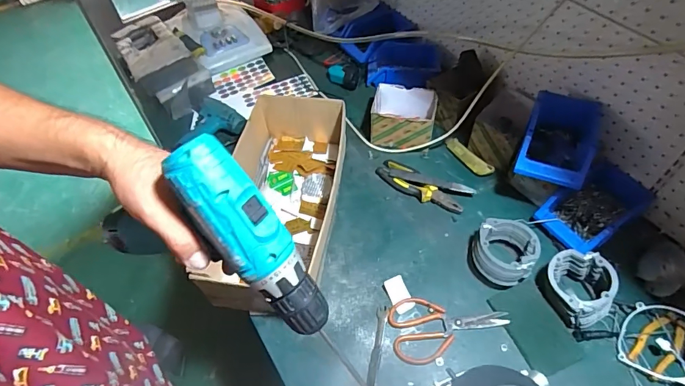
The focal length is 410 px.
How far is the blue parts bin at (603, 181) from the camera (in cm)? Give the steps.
Edges: (553, 238), (631, 177)
Actual span across the line of sight ≈ 18.7 cm
Span in pixels = sqrt((631 - 553)^2 + (238 - 177)^2) = 99 px
Distance from the camera = focal length * actual span / span in pixels = 410 * 18.7 / 99 = 77.4 cm
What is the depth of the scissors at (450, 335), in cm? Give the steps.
Edges: (396, 356), (507, 312)
Actual span across the line of sight ≈ 20.3 cm
Span in pixels = sqrt((507 - 396)^2 + (356 - 312)^2) = 119 px
Distance from the camera = focal length * actual span / span in pixels = 410 * 20.3 / 119 = 69.9 cm
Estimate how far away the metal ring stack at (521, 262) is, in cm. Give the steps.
Edges: (471, 252), (541, 252)
Actual span across the line of sight ≈ 12.7 cm
Span in pixels = 541 - 471 = 70 px
Distance from the camera = focal length * actual span / span in pixels = 410 * 12.7 / 70 = 74.4 cm
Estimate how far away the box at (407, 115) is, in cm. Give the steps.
Edges: (370, 112), (435, 112)
Actual span across the line of sight ≈ 15.2 cm
Span in pixels = 435 - 370 = 65 px
Distance from the camera = focal length * actual span / span in pixels = 410 * 15.2 / 65 = 95.9 cm
